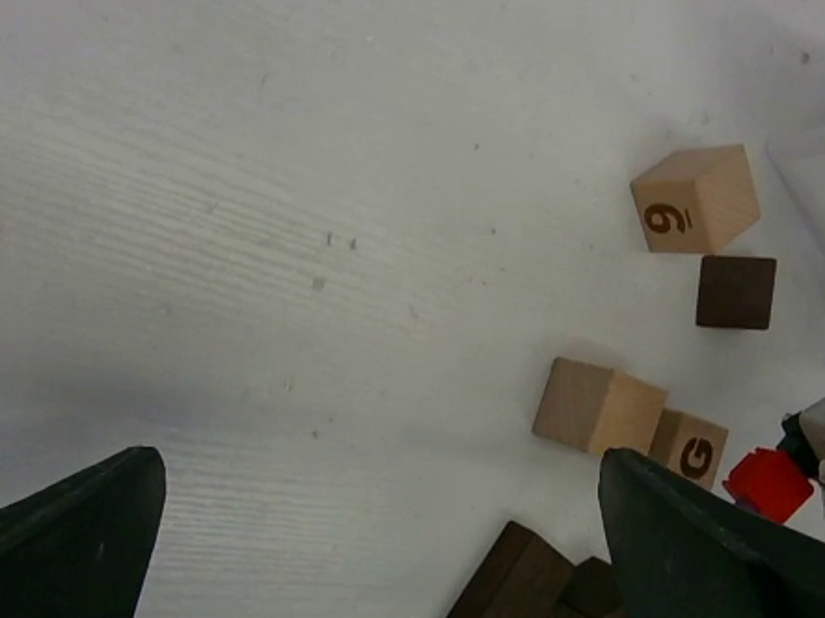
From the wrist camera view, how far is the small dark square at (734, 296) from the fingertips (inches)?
8.5 in
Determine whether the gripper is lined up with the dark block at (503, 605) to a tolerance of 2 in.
no
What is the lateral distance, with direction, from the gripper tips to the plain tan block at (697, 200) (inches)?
right 4.3 in
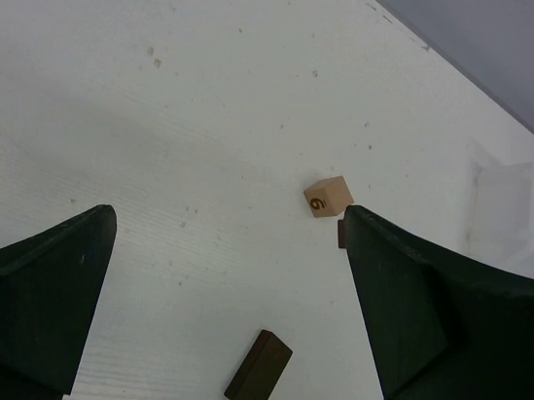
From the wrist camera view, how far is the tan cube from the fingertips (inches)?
9.0 in
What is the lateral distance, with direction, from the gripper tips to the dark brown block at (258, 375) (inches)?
right 0.7 in
